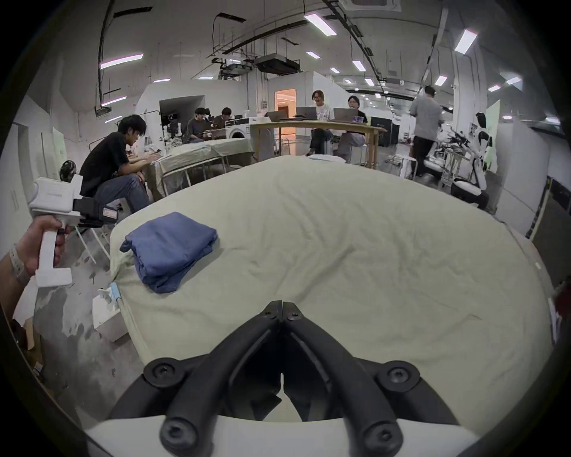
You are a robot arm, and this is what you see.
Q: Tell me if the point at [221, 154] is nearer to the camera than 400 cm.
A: Yes.
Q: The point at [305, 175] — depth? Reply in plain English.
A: 75.4 cm from the camera.
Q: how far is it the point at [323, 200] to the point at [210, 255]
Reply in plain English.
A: I'd say 37.1 cm.
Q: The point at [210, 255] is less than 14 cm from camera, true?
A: No.
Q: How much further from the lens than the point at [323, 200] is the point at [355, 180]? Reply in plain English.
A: Something like 18.7 cm.
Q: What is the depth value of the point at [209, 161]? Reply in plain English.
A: Its depth is about 147.0 cm.
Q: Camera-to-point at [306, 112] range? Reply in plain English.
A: About 186.5 cm.
